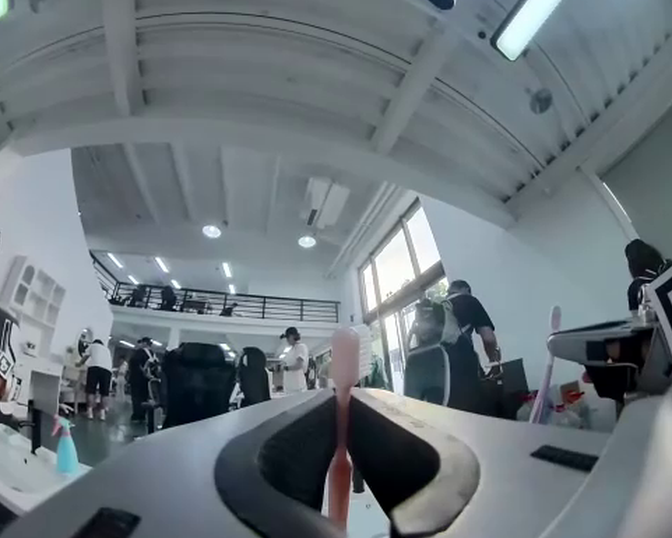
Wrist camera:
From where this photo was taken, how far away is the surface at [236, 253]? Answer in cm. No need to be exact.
736 cm, roughly.
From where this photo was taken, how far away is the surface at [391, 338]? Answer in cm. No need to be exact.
516 cm, roughly.
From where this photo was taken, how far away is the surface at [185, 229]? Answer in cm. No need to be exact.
686 cm, roughly.
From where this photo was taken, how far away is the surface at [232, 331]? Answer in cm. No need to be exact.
621 cm, roughly.
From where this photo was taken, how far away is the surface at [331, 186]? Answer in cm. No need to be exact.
540 cm, roughly.
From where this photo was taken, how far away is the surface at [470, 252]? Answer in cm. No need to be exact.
297 cm, roughly.
